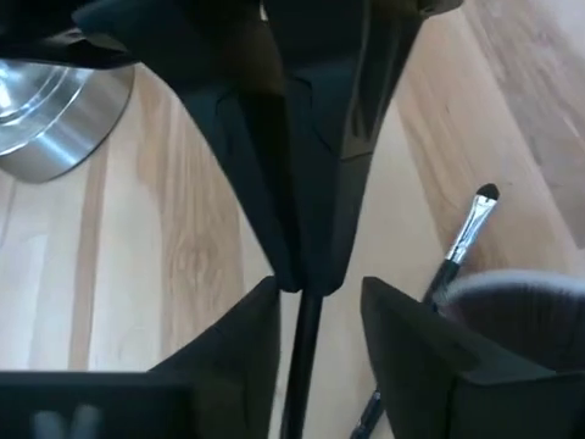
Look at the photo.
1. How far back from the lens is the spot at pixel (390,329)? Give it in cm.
8.3 cm
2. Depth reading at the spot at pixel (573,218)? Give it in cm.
14.4 cm
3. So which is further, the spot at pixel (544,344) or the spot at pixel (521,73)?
the spot at pixel (521,73)
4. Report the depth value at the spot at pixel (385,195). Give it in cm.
17.3 cm
